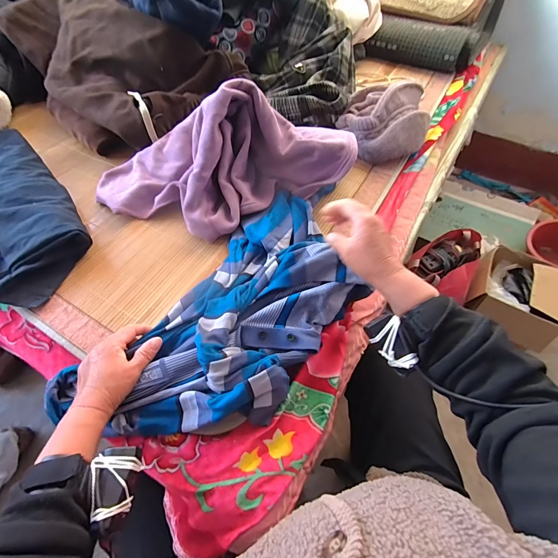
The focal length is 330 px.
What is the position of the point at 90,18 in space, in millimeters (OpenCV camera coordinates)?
(-422, -582, 727)

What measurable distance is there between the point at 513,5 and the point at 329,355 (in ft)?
4.821

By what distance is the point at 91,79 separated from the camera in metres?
0.716

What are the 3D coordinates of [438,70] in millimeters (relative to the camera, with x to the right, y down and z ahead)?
(445, -582, 911)

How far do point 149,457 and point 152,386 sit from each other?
85 millimetres

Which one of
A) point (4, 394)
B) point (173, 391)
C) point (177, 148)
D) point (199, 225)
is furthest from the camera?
point (4, 394)

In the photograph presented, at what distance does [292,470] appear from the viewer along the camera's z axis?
37.5 centimetres

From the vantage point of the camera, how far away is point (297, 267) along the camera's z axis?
45.7 centimetres

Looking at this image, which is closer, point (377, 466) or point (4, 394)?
point (377, 466)

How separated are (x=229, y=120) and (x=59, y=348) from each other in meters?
0.453

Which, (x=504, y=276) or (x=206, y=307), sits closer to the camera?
(x=206, y=307)

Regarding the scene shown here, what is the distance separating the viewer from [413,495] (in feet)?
0.884

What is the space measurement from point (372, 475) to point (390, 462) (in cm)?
4.1

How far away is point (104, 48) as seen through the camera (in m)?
0.698

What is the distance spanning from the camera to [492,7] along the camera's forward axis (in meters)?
1.017

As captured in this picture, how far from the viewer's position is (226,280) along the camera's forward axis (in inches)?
18.90

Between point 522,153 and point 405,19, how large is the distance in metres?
0.773

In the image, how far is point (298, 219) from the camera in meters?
0.551

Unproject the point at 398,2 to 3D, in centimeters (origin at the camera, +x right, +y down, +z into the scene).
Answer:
(37.4, -86.7, 101.8)

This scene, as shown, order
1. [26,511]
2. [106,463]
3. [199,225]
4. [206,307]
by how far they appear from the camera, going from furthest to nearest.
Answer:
[199,225], [206,307], [106,463], [26,511]

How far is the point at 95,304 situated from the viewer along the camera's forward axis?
493 mm

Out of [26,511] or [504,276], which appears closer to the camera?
[26,511]

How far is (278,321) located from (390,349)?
15.0 centimetres
